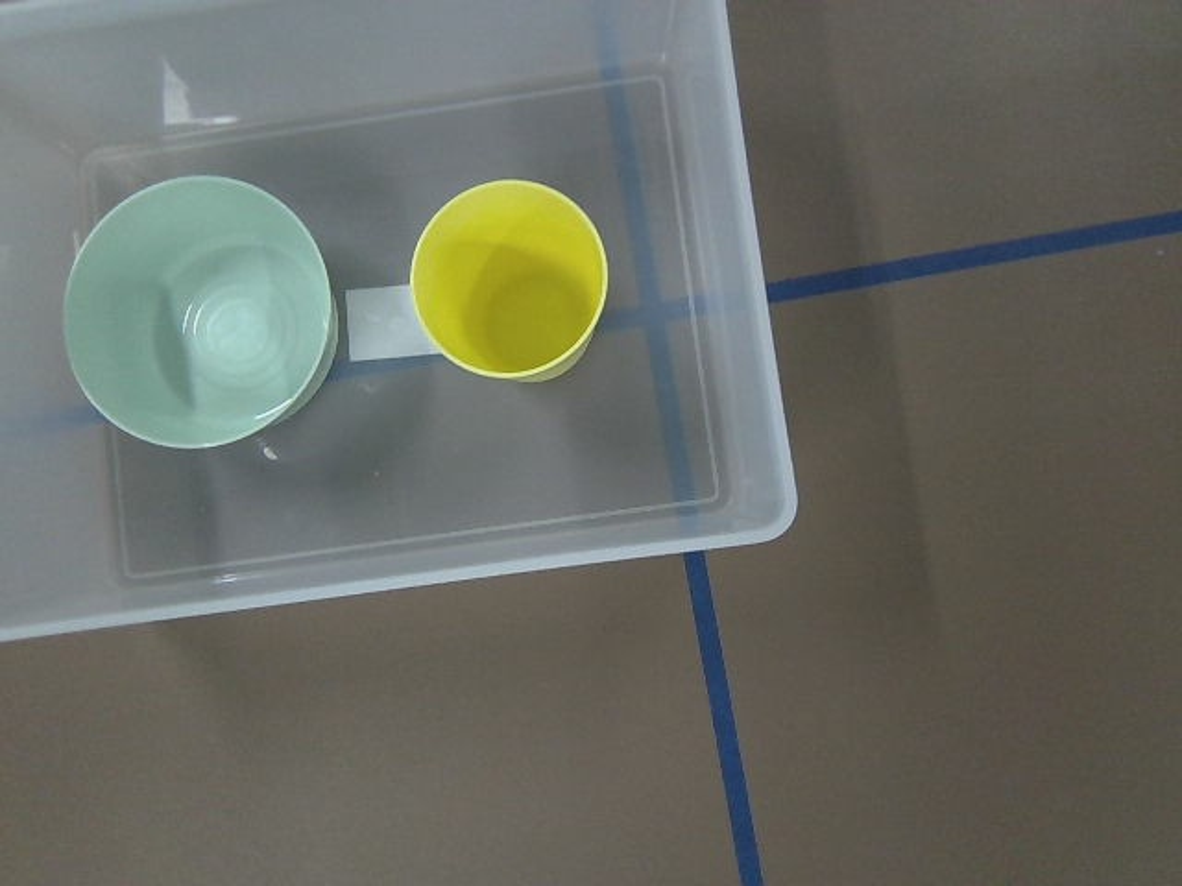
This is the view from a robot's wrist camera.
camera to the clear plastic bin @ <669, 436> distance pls 41.1 centimetres
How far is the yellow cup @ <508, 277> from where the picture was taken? 41.3 centimetres
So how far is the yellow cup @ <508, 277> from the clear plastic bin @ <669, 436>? 10.8 centimetres
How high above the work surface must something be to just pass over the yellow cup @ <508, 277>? 7.9 centimetres
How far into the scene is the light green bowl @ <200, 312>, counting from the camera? 42.5 centimetres
